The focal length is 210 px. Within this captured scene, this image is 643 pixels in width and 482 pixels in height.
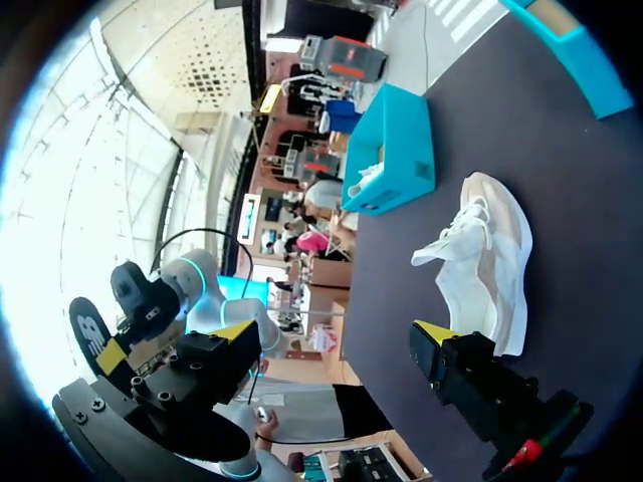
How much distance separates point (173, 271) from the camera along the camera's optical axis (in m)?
0.275

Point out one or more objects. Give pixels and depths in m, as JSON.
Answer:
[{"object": "shoe", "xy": [482, 261], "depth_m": 0.194}]

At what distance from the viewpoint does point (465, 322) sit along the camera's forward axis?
24.0 centimetres

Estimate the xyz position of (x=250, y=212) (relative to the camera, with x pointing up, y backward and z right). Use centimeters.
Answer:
(116.5, -667.4, -285.6)

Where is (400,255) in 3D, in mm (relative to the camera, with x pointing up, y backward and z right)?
(-25, -585, 185)

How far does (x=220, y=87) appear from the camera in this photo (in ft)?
13.858

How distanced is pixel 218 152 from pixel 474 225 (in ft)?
22.007

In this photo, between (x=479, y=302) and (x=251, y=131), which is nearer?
(x=479, y=302)

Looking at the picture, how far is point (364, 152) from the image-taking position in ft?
2.625

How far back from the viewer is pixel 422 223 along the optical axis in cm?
49.4

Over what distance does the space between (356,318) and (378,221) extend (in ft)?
1.391

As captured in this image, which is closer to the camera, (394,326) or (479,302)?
(479,302)

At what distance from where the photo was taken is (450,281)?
0.254m

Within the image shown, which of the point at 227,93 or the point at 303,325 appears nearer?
the point at 303,325

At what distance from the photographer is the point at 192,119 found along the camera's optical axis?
4571mm

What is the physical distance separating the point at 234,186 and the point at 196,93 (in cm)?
361.1

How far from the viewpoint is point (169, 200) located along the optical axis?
4715 millimetres

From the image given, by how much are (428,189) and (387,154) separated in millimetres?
132
